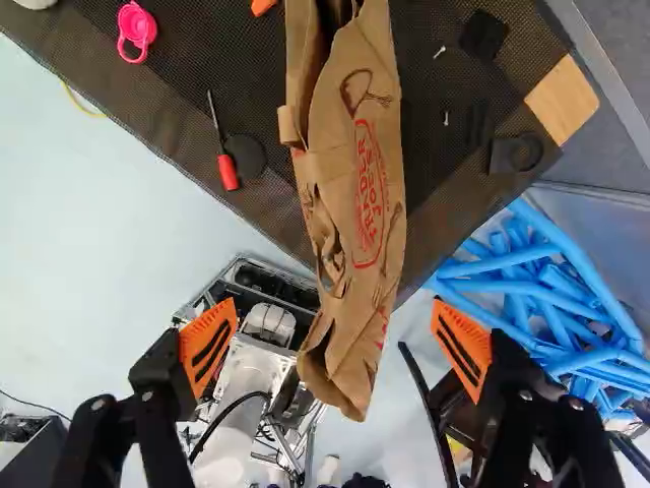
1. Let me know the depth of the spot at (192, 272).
1241 millimeters
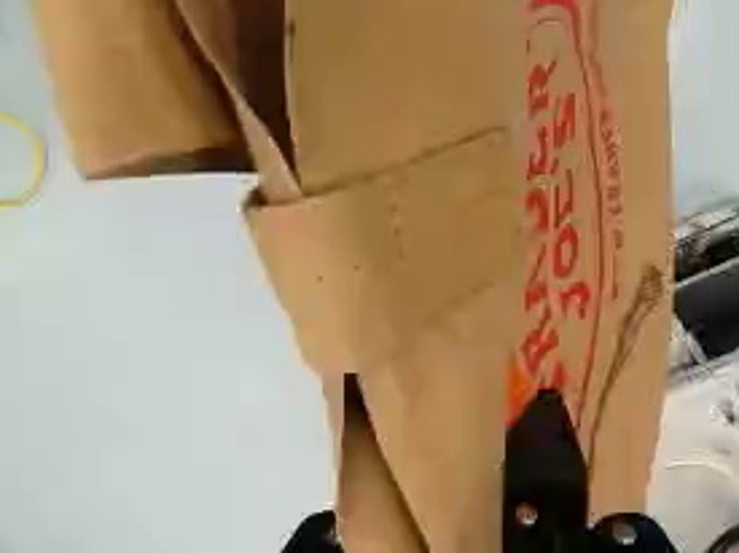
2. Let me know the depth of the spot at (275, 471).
1474 millimeters
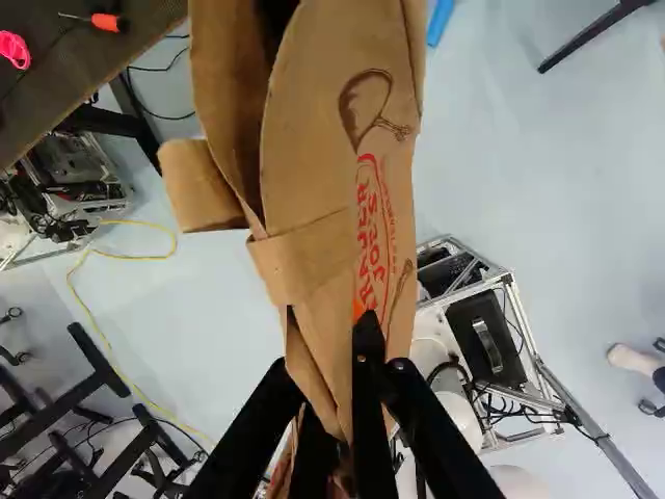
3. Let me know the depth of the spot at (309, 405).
103 millimeters
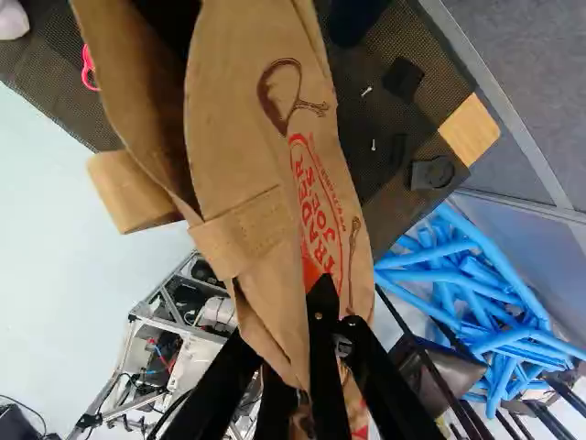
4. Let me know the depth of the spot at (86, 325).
1283 millimeters
